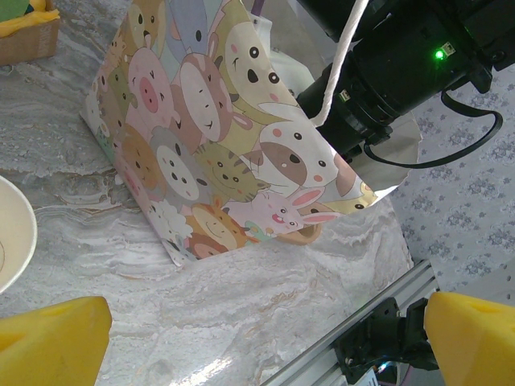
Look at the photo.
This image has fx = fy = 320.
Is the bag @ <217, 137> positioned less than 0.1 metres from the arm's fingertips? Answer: No.
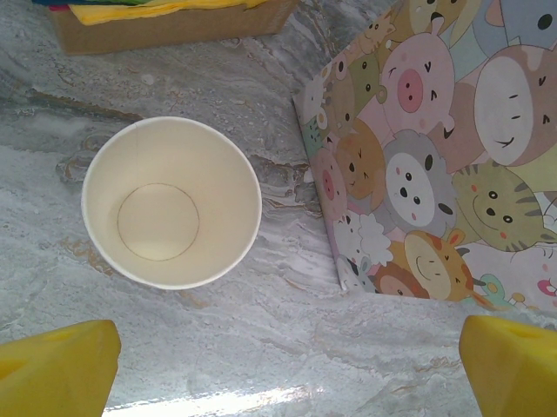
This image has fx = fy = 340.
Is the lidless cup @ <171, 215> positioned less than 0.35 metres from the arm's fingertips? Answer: Yes.
